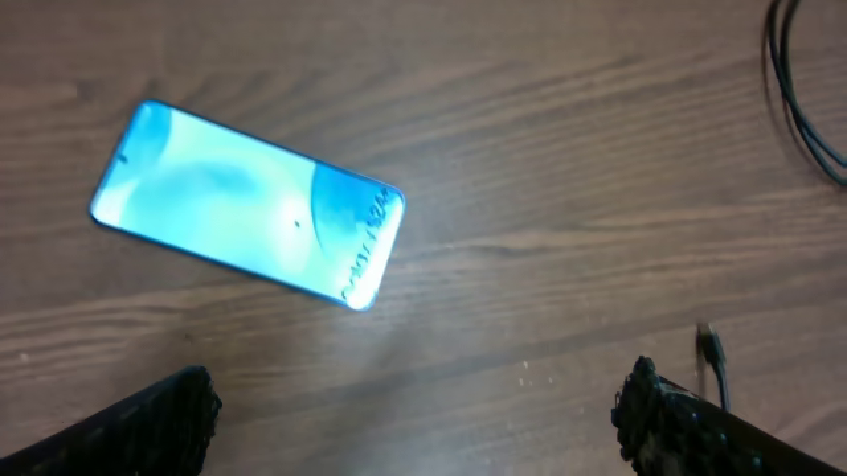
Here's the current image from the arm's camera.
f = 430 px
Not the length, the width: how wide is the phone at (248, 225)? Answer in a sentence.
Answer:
It's about 7.2 cm across.
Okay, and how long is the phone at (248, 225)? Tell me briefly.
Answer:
15.8 cm or so.
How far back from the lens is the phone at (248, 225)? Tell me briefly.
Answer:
Maybe 23.9 cm.
